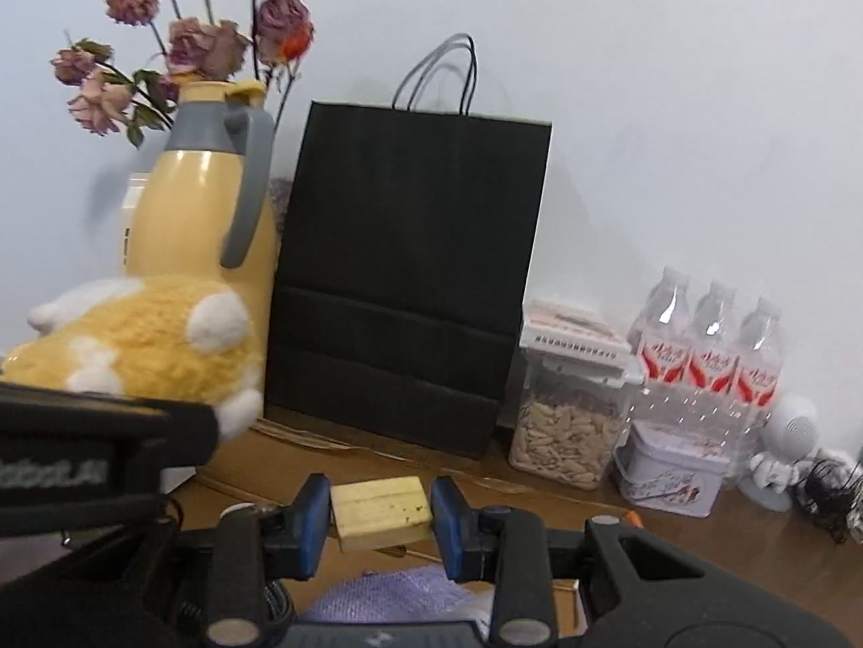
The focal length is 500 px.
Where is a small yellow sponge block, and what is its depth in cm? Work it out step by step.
Location: (381, 509)
Opposite edges: (377, 480), (387, 548)
Size in the image = sqrt((387 - 377)^2 + (548 - 480)^2) = 69 px
True size: about 1.8 cm
Distance from the camera = focal length * true size / size in the image = 500 * 1.8 / 69 = 13.0 cm
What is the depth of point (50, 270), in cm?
76.4
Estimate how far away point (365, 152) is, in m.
0.459
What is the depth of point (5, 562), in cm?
18.9
